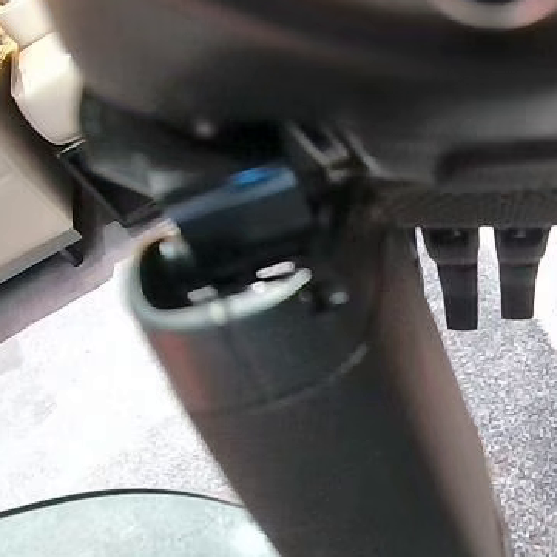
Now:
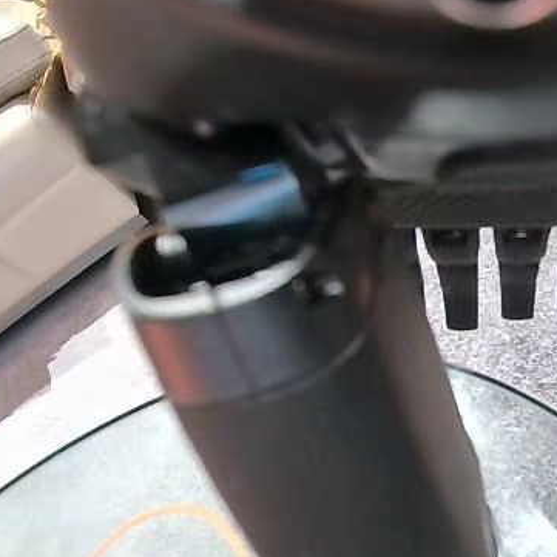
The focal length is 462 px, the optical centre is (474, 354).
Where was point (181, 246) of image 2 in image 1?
on the gripper
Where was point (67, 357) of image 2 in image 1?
out of view
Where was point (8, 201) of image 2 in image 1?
out of view
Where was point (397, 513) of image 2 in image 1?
on the gripper
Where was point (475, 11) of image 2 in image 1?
on the gripper
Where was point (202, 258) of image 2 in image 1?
on the gripper
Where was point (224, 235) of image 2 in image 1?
on the gripper
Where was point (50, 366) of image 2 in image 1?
out of view
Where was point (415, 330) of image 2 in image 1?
on the gripper
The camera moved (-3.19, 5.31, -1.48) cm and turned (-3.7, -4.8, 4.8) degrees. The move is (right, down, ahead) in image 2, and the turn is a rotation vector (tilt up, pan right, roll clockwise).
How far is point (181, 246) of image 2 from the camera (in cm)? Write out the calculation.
Match in image 1: it moves with the camera, so can't triangulate
Estimated depth ≈ 5.0 cm
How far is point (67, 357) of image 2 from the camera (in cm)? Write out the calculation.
Match in image 1: out of view, so can't triangulate
Estimated depth ≈ 97.7 cm
